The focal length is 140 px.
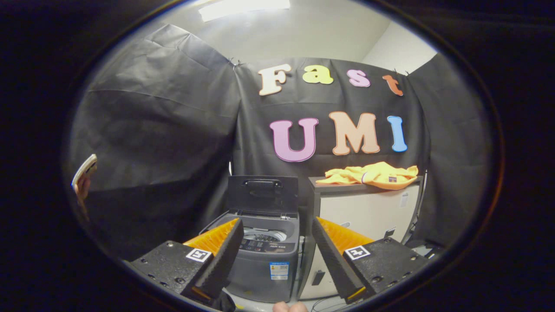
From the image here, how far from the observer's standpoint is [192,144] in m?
0.55

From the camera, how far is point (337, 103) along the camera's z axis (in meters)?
0.82

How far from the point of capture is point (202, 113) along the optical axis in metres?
0.59

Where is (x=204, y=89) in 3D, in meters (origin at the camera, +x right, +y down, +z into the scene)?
(-0.405, -0.438, 0.583)

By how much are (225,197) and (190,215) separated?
0.818ft

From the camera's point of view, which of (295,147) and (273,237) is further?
(295,147)

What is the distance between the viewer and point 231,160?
86.4 cm

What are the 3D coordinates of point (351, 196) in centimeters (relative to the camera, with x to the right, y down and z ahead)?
(18.2, 10.3, 32.5)

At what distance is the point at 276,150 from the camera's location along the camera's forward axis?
912mm

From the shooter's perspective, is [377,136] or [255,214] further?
[377,136]

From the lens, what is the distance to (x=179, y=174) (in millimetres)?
486

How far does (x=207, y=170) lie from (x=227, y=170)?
176 mm

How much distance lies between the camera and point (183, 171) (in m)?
0.51

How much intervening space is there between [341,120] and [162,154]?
3.136 feet

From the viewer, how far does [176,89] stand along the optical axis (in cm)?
40.4

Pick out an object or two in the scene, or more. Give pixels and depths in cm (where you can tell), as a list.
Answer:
- phone [85,170]
- washing machine [263,255]: 37.3 cm

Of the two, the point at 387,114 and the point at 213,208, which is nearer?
the point at 213,208

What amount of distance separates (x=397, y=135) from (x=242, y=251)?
119.4 cm
